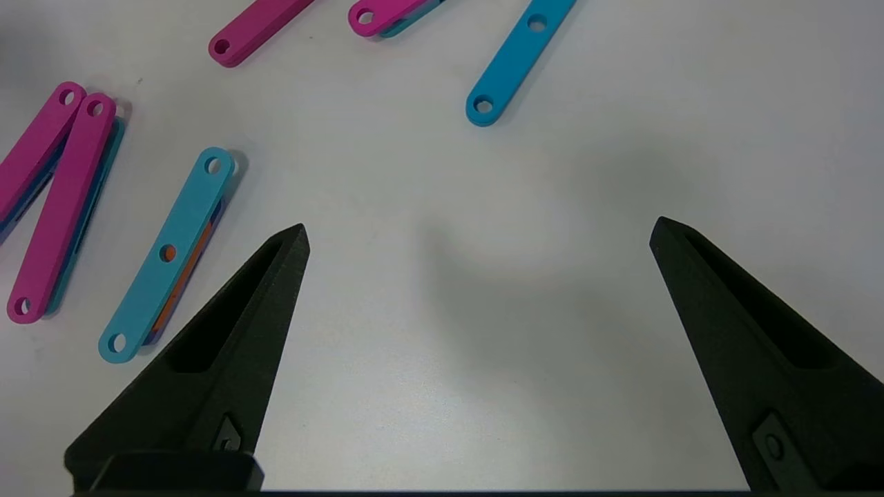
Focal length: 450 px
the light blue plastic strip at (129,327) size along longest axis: 11.8 centimeters
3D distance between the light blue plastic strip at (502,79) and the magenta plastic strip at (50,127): 24.8 centimeters
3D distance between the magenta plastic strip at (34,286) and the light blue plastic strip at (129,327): 6.2 centimeters
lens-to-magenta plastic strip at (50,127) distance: 24.6 centimeters
